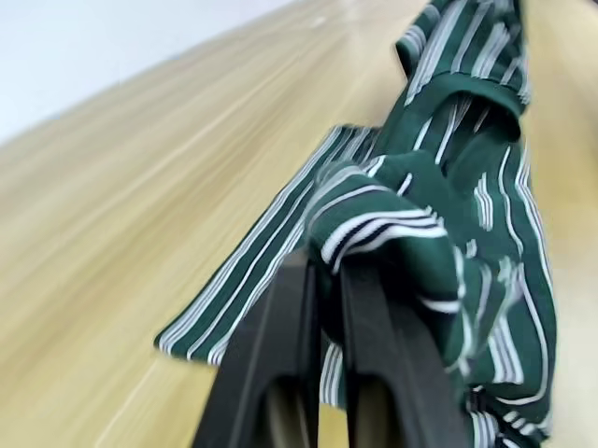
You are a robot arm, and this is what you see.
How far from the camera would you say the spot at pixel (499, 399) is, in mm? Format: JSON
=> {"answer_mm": 137}
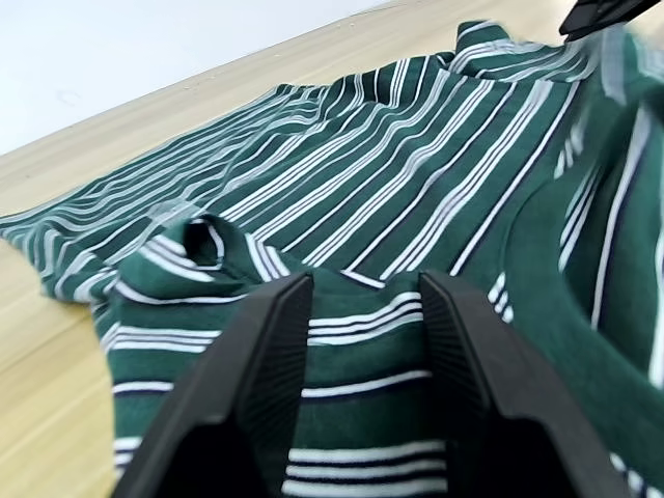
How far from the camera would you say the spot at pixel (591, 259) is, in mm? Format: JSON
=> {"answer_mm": 118}
